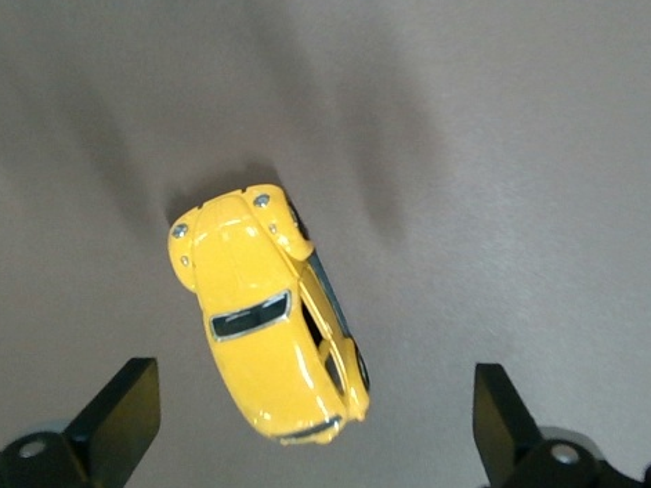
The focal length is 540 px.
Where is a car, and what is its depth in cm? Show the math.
Position in the image: (267, 315)
Edges: (217, 198), (327, 442)
Apparent size = √((327 − 217)² + (442 − 198)²) = 268 px
Real size ≈ 9.3 cm
Depth = focal length × real size / apparent size = 540 × 9.3 / 268 = 18.7 cm
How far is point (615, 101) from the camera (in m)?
0.197
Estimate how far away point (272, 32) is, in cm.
18.9
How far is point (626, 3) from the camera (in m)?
0.188
